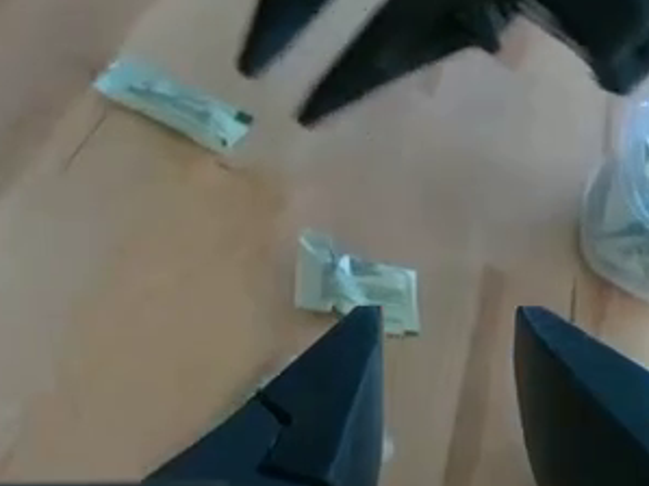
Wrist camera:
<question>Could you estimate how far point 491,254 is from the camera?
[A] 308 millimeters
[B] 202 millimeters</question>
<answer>A</answer>
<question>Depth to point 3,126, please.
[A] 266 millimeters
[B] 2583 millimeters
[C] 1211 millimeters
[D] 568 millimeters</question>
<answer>A</answer>
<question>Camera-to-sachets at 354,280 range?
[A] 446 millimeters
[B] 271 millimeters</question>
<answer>B</answer>
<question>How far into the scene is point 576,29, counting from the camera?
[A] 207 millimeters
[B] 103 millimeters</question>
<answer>A</answer>
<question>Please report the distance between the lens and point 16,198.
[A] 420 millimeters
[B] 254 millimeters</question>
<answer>B</answer>
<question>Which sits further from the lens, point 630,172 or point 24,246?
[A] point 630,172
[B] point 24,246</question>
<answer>A</answer>
